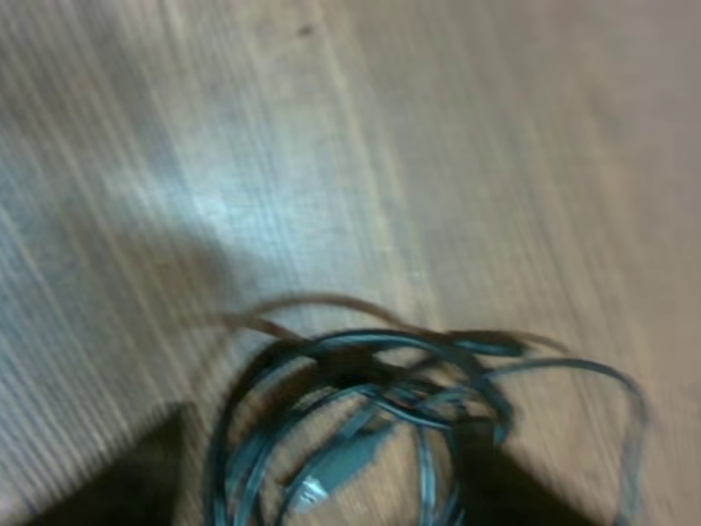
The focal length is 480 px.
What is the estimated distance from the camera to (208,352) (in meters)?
0.162

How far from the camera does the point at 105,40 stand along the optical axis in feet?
0.434

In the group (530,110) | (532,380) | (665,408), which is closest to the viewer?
(530,110)

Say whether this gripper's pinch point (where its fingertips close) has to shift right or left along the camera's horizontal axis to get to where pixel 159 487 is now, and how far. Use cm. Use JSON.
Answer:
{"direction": "left", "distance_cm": 2.3}

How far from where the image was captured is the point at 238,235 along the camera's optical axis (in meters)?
0.159

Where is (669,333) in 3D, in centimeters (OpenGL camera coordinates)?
(18.2, -4.0, -27.8)

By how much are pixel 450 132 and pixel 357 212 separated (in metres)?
0.051

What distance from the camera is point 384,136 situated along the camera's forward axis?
0.579 ft

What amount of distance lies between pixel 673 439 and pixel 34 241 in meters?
0.355

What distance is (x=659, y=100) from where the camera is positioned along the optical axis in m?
0.240

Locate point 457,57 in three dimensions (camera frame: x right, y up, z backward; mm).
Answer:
(41, 79, -185)

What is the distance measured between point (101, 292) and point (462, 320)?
0.467 ft

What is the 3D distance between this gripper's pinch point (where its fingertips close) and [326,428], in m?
0.099

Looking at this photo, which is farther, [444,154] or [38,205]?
[444,154]

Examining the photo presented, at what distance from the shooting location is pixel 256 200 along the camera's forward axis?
160 millimetres

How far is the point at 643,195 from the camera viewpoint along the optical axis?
247 mm

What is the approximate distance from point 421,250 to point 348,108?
62 mm

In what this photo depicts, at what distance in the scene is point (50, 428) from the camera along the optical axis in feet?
0.472

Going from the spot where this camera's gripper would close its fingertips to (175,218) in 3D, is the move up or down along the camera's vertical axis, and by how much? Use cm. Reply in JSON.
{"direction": "up", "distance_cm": 4.8}

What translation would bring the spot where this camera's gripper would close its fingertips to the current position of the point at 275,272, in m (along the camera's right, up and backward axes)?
(-0.021, 0.031, -0.072)

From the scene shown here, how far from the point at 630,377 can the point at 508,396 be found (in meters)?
0.089

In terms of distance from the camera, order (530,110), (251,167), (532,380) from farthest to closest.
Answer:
(532,380) → (530,110) → (251,167)

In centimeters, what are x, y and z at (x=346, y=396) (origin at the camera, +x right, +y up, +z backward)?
(-0.2, -5.3, -18.9)

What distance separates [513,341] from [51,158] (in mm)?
198

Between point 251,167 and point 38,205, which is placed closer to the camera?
point 38,205

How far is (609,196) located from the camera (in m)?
0.236
